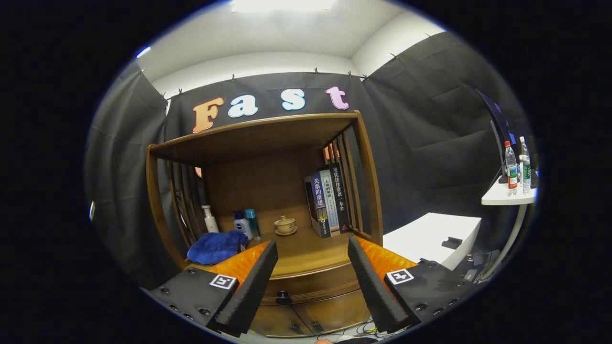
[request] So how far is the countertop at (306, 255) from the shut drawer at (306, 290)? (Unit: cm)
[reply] 12.4 cm
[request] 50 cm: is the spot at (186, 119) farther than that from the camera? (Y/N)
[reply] Y
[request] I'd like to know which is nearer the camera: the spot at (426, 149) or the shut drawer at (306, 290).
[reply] the shut drawer at (306, 290)
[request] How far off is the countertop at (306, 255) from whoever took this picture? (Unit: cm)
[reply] 39.4 cm
